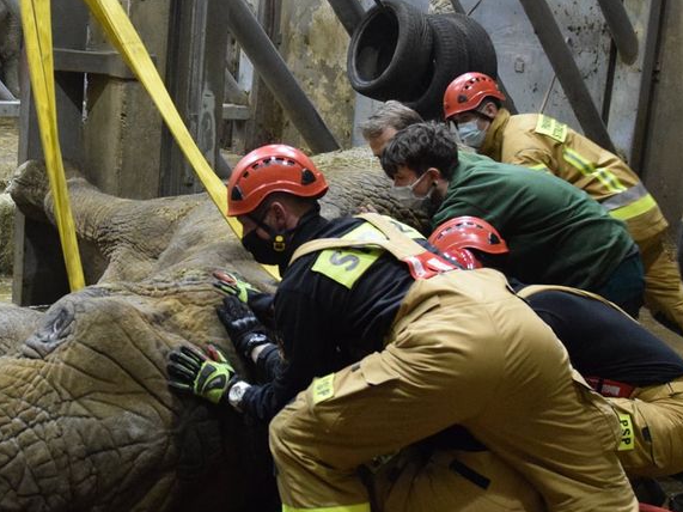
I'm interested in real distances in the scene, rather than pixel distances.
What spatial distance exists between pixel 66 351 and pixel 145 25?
2709 millimetres

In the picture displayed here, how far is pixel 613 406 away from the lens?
4486mm

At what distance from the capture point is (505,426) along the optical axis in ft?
12.7

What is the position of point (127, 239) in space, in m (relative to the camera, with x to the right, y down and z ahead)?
(-1.10, -0.08, 6.47)

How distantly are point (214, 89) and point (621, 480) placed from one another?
3.60m

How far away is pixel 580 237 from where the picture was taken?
5.48 meters

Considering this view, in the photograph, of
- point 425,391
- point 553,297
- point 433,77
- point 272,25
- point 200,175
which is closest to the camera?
point 425,391

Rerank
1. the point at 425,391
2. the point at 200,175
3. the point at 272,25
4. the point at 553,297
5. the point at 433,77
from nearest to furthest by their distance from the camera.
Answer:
the point at 425,391
the point at 553,297
the point at 200,175
the point at 433,77
the point at 272,25

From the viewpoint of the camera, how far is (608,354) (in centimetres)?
479

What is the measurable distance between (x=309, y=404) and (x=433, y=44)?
4.31 m

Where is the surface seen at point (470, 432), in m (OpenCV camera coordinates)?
(0.40, 0.55, 4.04)

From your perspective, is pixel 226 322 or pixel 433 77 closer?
pixel 226 322

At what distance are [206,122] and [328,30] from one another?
20.6ft

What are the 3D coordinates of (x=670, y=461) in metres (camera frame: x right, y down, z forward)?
(1.19, 0.75, 4.77)

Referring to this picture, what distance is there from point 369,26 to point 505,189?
3.21 meters

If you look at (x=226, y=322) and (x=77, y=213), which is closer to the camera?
(x=226, y=322)

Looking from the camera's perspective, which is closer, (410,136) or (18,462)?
(18,462)

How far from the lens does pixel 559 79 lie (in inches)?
399

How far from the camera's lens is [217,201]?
214 inches

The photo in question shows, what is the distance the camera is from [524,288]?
4821mm

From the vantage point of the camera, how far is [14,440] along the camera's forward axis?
406 centimetres

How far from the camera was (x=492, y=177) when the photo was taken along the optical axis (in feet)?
17.5

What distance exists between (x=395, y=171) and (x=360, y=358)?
1.29 meters
